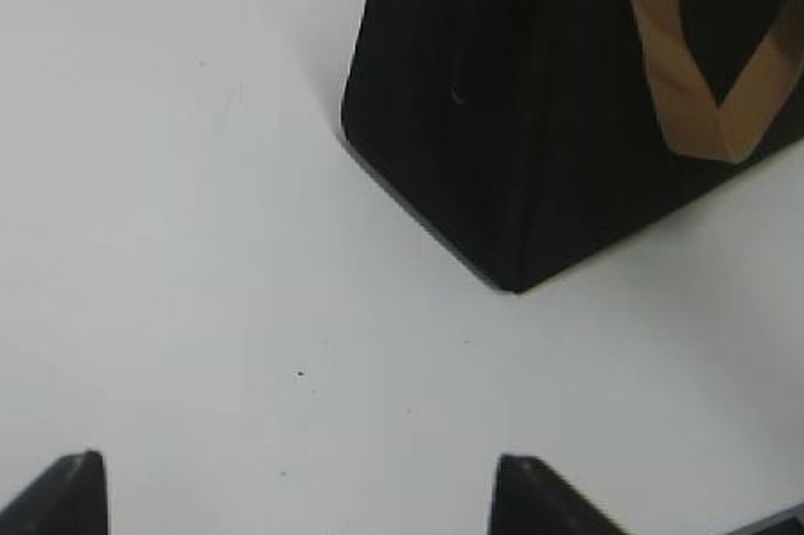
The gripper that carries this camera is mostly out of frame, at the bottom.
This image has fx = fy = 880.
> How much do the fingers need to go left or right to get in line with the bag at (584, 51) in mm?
For the bag at (584, 51): 111 mm to the right.
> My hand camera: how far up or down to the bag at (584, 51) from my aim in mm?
39 mm up in the wrist view.
